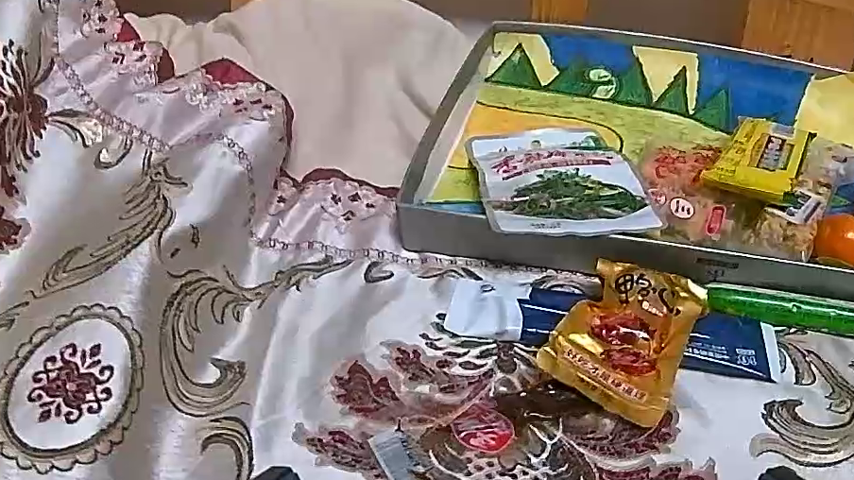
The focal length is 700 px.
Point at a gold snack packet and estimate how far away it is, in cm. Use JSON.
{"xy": [616, 350], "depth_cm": 32.3}
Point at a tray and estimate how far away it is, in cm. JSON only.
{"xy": [626, 73], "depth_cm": 53.2}
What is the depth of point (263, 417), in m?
0.278
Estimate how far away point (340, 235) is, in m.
0.408
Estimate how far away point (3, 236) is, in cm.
29.1
